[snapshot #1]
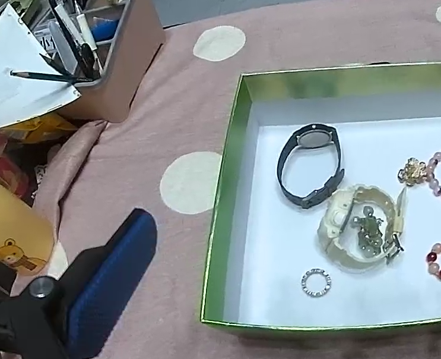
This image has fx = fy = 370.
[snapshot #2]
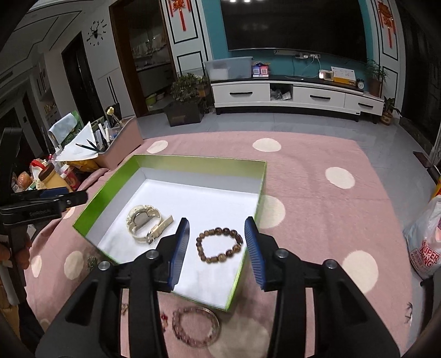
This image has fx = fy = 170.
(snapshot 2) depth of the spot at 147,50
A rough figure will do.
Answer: 2949 mm
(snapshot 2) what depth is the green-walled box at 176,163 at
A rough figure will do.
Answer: 309 mm
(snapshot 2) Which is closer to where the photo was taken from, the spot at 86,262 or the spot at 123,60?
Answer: the spot at 86,262
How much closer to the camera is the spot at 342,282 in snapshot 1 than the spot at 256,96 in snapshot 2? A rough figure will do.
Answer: 1302 mm
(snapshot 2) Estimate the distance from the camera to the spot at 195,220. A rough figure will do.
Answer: 275 mm
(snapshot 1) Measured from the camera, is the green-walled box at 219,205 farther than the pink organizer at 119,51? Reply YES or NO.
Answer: NO
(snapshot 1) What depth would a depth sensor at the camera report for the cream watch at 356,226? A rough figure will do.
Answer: 277 mm
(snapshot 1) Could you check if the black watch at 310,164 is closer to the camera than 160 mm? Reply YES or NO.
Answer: NO
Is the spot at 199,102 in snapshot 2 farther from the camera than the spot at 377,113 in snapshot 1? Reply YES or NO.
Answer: YES
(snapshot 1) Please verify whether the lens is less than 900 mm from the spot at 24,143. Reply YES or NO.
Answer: YES
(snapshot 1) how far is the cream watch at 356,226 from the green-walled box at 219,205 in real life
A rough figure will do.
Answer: 113 mm
